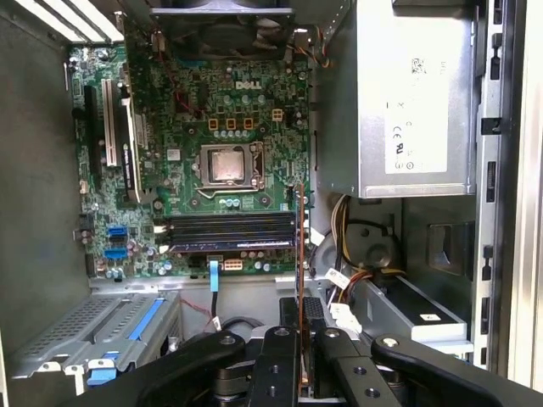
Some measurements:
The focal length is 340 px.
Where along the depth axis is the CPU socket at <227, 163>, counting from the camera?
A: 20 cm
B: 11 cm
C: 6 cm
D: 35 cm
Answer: D
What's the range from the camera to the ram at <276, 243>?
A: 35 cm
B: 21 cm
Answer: A
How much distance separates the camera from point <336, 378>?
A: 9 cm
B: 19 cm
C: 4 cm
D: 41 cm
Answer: A
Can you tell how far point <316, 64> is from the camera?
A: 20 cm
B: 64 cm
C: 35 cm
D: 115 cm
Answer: C
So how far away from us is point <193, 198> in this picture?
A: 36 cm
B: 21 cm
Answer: A
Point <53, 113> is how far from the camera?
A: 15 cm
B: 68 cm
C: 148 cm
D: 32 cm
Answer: D
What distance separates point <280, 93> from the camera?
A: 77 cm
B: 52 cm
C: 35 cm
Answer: C
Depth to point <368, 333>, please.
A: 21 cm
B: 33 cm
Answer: B
